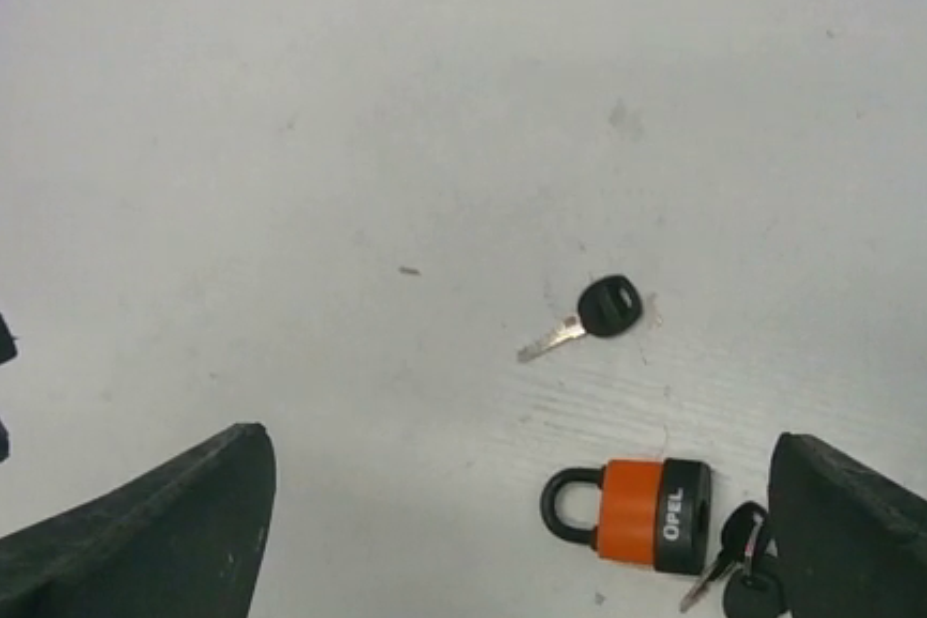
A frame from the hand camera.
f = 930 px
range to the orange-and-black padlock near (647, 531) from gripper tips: 23 centimeters
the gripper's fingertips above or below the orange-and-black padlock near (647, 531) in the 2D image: above
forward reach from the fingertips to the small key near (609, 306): 20 centimeters
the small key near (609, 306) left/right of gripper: right
